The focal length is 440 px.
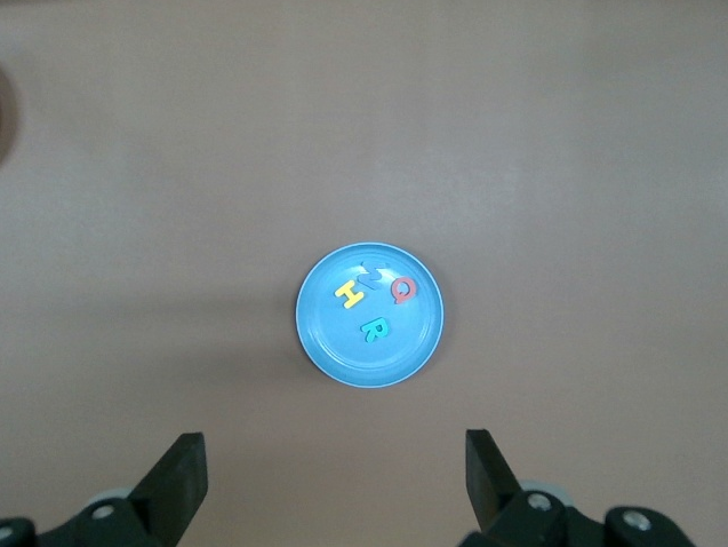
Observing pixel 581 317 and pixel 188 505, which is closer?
pixel 188 505

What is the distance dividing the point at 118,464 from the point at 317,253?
1.385 ft

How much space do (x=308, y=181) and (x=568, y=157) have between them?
35.7 centimetres

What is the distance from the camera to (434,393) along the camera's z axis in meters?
0.624

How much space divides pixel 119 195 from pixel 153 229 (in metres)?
0.066

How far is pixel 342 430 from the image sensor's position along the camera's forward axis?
62.9cm

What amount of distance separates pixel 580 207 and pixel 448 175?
7.34 inches

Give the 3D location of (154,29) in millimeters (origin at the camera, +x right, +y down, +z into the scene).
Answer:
(-282, -329, 593)

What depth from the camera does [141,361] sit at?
625 mm

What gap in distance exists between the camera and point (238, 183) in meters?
0.607

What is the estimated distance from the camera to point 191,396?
24.73 inches

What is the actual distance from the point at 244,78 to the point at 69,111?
0.245 meters

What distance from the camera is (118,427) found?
2.076 feet

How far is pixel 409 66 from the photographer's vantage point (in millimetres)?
594

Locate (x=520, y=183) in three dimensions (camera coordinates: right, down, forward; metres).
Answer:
(0.214, -0.123, 0.603)

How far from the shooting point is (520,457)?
2.065 ft

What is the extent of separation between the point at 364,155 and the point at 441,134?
0.109 m

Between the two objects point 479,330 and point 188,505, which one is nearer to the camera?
point 188,505

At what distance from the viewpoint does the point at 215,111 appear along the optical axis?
0.600 meters

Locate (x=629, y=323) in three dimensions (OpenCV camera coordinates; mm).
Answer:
(373, 70, 614)
